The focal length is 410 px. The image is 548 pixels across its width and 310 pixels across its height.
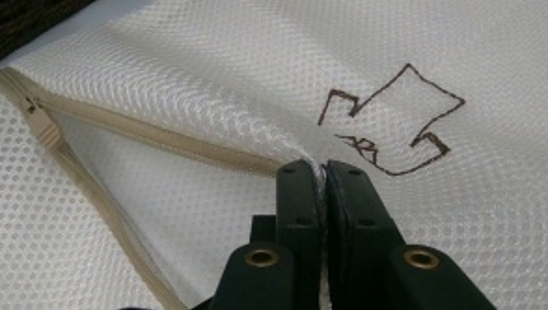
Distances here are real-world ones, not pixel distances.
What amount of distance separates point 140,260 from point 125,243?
1.1 cm

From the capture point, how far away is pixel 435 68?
0.220 meters

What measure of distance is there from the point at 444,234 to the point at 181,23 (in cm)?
18.6

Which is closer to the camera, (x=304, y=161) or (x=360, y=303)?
(x=360, y=303)

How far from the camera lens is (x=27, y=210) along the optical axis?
17.1 centimetres

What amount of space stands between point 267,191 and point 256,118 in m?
0.031

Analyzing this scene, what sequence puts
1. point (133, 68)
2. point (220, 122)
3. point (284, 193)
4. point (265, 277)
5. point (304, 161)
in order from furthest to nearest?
1. point (133, 68)
2. point (220, 122)
3. point (304, 161)
4. point (284, 193)
5. point (265, 277)

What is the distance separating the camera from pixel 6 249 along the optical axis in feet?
0.540

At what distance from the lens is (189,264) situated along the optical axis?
6.34 inches

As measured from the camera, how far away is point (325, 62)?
8.59 inches

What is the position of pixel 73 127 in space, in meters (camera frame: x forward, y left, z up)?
(0.189, 0.093, 0.012)

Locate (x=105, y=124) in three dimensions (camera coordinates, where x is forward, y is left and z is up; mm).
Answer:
(178, 73, 13)

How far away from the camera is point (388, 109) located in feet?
0.681

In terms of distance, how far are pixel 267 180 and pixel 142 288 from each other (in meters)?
0.066

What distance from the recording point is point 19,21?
0.767 ft

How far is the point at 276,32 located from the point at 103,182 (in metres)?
0.121

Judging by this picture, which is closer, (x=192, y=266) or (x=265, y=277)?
(x=265, y=277)

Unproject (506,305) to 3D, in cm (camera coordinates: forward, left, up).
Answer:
(11.8, -7.0, -4.5)

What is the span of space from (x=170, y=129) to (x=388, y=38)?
0.135m

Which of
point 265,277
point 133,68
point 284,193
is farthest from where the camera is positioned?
point 133,68

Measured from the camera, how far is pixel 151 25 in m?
0.241

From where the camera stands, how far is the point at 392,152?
0.187 metres

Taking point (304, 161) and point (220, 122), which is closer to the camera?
point (304, 161)
